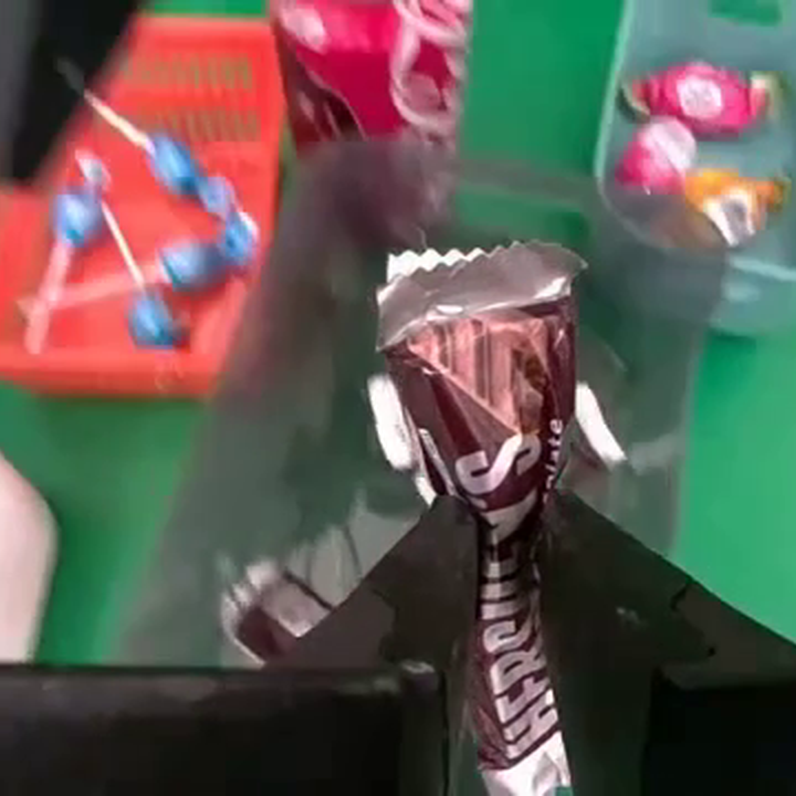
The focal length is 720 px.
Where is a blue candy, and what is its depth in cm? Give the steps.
Pixel: (173, 164)
Edges: (151, 144), (195, 187)
Apparent span = sqrt((195 - 151)^2 + (187 - 144)^2) = 62 px
Actual span: about 2.7 cm
Depth = focal length * actual span / apparent span = 720 * 2.7 / 62 = 31.4 cm
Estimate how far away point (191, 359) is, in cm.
22.7
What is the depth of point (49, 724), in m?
0.04
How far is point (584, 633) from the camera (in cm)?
7.7
